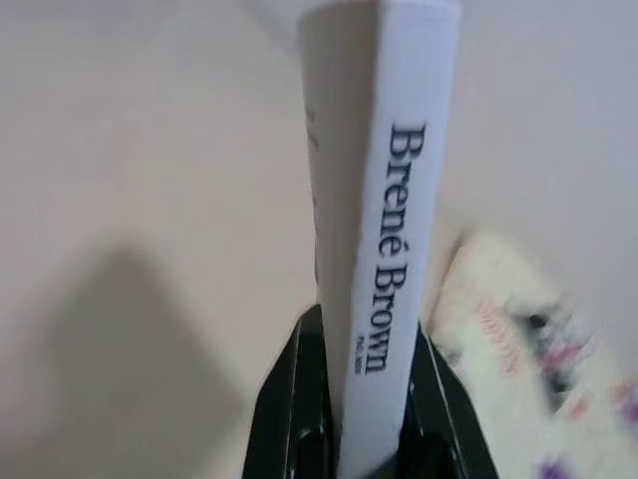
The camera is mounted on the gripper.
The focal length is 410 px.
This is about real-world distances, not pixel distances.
how far is it pixel (429, 361) to pixel (502, 317)
A rough figure will do. Don't use digits. Seventy centimetres
Which is at a greater distance from the camera, pixel (352, 347) or pixel (502, 317)? Pixel (502, 317)
How much distance separates the camera from pixel (311, 394)? A rough figure will do. Don't use digits. Seven centimetres
Distance from camera to pixel (356, 66): does it exceed 2 centimetres? (Y/N) Y
Checking: how far is pixel (329, 344) from my camera right now? A rough figure will do. Don't use digits. Seven centimetres
